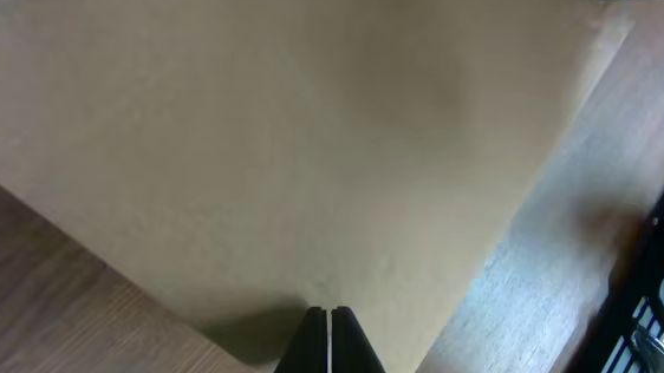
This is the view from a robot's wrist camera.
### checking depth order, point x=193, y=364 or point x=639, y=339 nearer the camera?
point x=193, y=364

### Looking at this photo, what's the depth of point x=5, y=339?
roughly 6.2 inches

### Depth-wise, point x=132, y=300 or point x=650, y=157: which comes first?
point x=132, y=300

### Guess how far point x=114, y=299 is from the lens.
roughly 6.8 inches

